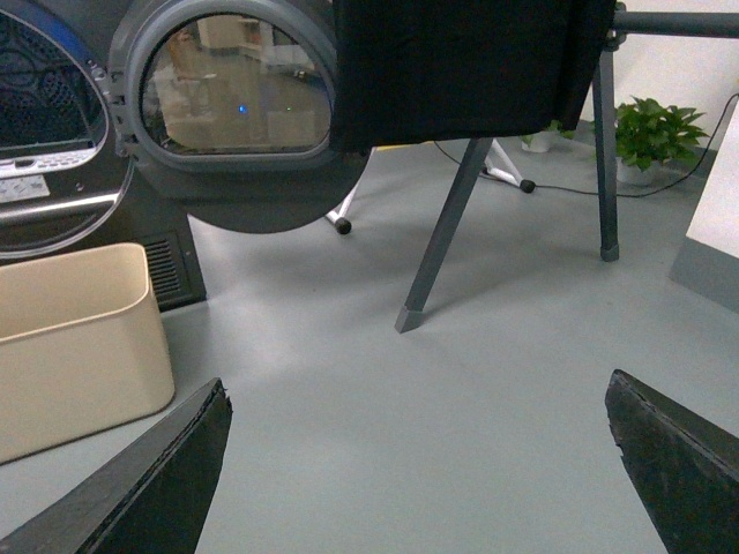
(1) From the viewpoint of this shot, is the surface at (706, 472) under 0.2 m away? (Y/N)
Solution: Y.
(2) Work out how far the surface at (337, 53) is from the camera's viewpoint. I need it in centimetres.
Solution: About 68.2 cm from the camera.
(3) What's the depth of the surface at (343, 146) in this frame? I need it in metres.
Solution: Approximately 0.744 m.
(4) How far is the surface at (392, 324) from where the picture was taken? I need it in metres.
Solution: Its depth is about 1.028 m.
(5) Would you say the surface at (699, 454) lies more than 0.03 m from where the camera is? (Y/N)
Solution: Y.
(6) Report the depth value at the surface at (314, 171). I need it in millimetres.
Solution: Looks like 846 mm.
